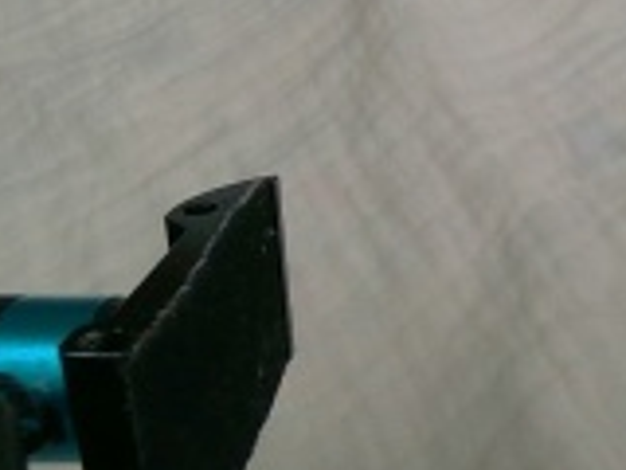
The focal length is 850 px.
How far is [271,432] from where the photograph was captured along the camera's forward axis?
157 mm

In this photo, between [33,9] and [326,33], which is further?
[33,9]

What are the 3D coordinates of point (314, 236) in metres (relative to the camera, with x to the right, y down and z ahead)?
(0.001, 0.000, 0.179)

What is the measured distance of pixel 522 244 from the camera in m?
0.16

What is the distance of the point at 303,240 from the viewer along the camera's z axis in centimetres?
17.9

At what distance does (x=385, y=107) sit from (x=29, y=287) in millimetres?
84

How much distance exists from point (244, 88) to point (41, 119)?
0.168 ft

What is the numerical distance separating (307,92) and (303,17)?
0.087 ft

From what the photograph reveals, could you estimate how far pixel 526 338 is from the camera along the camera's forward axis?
0.15 metres

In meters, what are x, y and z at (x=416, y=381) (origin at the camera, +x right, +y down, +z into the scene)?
(0.019, 0.026, 0.154)

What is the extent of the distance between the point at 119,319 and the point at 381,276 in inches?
3.80

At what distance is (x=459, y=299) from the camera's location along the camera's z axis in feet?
0.53

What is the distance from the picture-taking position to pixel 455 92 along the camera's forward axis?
0.623 feet

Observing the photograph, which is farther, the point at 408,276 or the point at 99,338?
the point at 408,276

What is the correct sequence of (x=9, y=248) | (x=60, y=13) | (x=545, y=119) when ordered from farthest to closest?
(x=60, y=13) → (x=9, y=248) → (x=545, y=119)

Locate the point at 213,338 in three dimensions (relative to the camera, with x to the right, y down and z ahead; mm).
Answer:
(-9, 10, 85)

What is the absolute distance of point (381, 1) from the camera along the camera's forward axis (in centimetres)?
21.4

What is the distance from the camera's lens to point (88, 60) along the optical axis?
0.23 meters

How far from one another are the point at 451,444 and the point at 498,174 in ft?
0.19

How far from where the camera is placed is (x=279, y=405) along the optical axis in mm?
160

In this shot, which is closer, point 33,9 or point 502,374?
point 502,374

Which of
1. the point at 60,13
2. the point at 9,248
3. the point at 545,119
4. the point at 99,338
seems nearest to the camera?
the point at 99,338

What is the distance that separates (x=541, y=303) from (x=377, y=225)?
3.9cm
